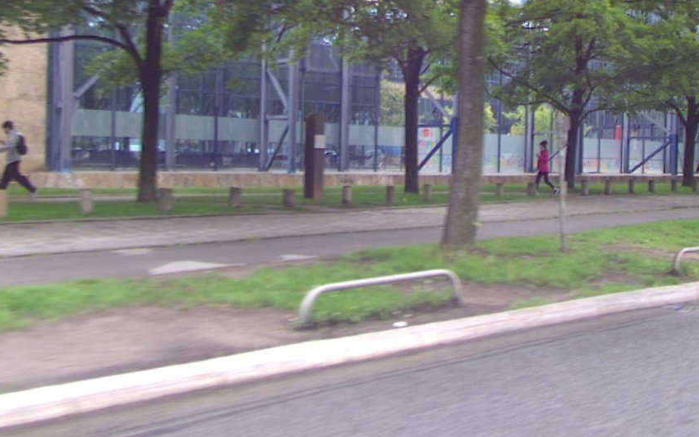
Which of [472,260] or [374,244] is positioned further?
[374,244]

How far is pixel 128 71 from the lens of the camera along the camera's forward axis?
19.5 m

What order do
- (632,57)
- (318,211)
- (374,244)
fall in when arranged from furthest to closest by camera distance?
1. (632,57)
2. (318,211)
3. (374,244)

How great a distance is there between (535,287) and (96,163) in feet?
71.7

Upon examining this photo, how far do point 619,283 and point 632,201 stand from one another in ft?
47.7

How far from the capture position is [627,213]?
19039 mm

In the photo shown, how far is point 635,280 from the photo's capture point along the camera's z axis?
387 inches

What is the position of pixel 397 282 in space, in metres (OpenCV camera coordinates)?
(0.53, 0.67, 8.81)

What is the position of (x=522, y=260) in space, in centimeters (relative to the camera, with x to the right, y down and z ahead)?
(215, 50, 1006)

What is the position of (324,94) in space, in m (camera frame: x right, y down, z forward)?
(-1.05, -5.12, 34.94)

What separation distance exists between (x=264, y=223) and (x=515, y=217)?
590 cm

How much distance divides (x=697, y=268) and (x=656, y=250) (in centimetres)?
238

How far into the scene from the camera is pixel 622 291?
8.88 metres

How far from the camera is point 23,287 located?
767 centimetres

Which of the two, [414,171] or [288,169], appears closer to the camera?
[414,171]

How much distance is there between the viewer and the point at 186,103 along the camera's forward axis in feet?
98.1

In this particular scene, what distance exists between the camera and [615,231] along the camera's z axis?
14807 millimetres

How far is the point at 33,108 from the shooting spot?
24.3 metres

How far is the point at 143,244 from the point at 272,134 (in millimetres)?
19883

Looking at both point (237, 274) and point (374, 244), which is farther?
point (374, 244)

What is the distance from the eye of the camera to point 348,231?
13505 mm

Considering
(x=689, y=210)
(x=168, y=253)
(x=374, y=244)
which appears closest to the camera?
(x=168, y=253)

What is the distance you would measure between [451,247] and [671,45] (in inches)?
590
